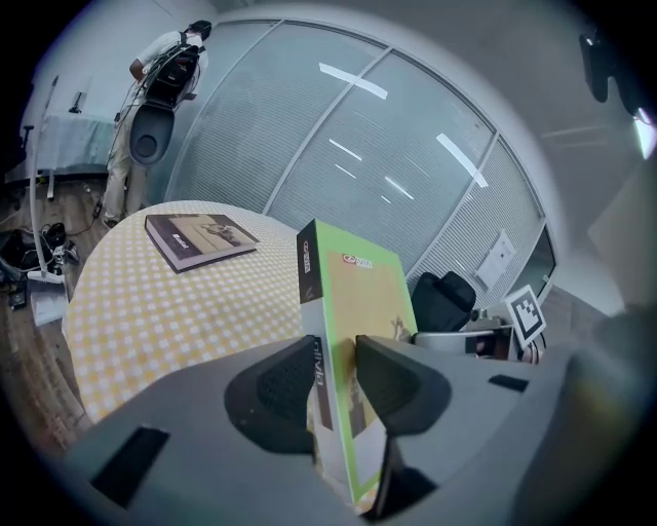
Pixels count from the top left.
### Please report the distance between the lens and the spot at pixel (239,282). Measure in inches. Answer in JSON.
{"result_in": 11.2}

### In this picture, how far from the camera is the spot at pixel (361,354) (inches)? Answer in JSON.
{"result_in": 3.8}

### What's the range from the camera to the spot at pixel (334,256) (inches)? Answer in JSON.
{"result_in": 4.6}

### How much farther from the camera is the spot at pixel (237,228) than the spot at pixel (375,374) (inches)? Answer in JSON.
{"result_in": 12.5}

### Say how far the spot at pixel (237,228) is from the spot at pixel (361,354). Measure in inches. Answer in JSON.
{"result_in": 17.4}

